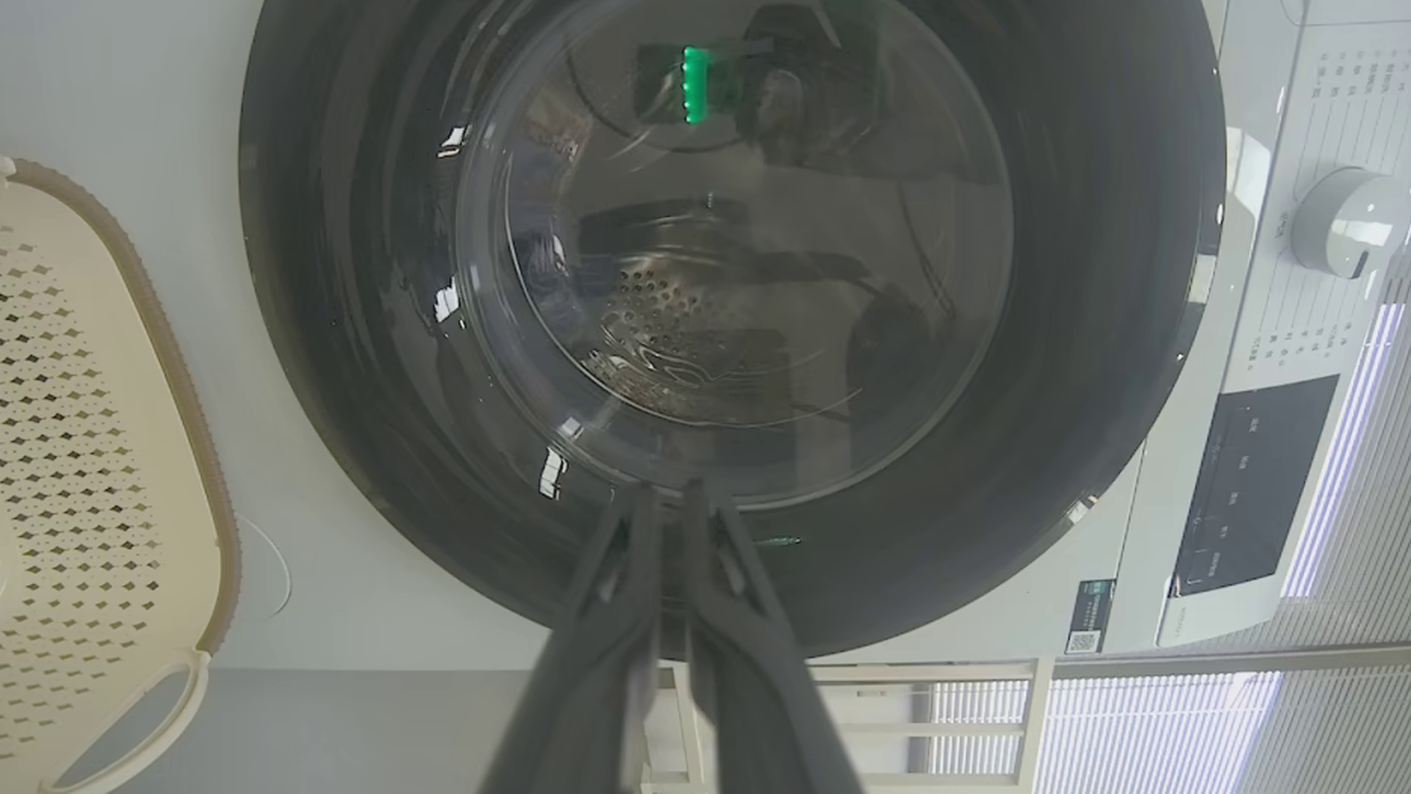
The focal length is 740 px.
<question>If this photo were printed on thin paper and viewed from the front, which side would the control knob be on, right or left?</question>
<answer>right</answer>
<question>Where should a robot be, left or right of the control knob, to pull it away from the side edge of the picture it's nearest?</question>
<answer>left</answer>
